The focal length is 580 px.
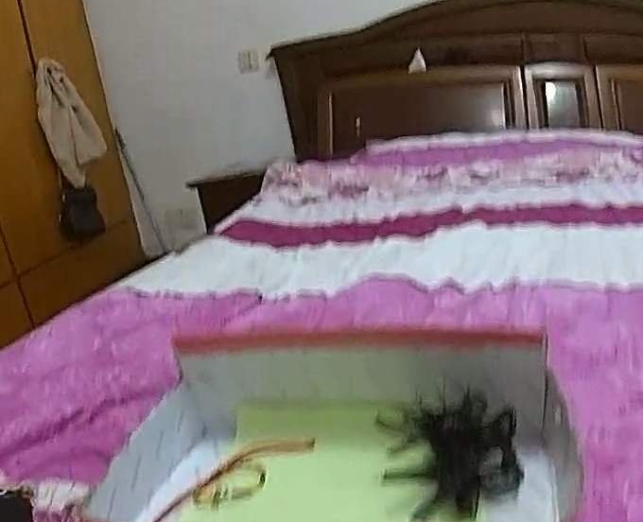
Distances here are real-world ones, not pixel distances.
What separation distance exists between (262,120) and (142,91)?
0.602 metres

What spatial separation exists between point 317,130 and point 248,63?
451 millimetres

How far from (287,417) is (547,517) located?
202mm

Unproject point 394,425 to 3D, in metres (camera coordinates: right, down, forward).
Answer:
(0.052, 0.112, 0.390)

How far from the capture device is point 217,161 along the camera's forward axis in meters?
2.468

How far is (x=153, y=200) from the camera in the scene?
2642mm

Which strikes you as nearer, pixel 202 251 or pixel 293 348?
pixel 293 348

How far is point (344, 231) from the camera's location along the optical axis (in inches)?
43.16

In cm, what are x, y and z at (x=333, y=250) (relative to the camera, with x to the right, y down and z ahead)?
(1.9, -1.8, 96.2)

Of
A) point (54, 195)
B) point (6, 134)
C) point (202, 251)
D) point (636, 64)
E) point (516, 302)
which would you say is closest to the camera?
point (516, 302)

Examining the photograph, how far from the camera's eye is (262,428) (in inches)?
16.54

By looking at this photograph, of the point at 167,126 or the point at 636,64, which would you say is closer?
the point at 636,64

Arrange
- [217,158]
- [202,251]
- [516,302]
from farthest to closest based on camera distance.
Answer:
[217,158] → [202,251] → [516,302]

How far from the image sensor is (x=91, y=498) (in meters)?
0.310

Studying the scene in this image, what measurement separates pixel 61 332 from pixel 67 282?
168.9cm

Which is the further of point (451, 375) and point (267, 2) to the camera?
point (267, 2)

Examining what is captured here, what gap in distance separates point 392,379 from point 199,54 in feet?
7.350

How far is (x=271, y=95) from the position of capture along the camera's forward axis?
2.292m

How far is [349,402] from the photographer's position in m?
0.404

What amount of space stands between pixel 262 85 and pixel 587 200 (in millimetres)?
1562

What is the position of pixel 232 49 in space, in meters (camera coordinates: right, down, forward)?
(-0.341, -0.893, 2.279)

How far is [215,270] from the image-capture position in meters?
0.920

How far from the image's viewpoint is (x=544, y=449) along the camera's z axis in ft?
1.151
